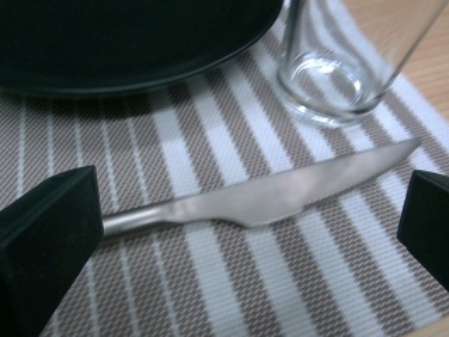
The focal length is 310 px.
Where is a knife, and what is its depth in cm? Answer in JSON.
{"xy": [261, 195], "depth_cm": 12.9}
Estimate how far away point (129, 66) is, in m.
0.16
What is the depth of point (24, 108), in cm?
15.4
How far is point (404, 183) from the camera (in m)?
0.14
